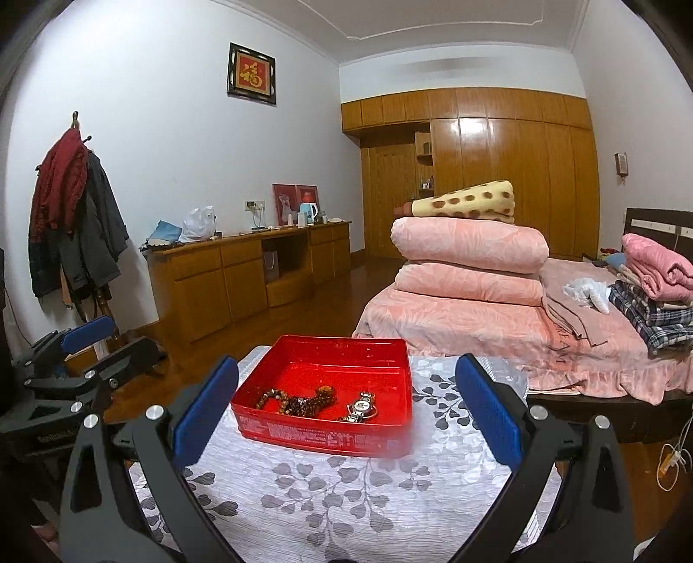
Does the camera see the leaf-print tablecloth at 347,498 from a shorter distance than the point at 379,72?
yes
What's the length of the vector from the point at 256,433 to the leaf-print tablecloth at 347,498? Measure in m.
0.158 metres
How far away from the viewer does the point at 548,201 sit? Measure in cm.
242.4 centimetres
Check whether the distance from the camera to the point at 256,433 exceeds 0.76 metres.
no
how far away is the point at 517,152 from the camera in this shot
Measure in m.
2.451 metres
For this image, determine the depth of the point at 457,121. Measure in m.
2.699 metres
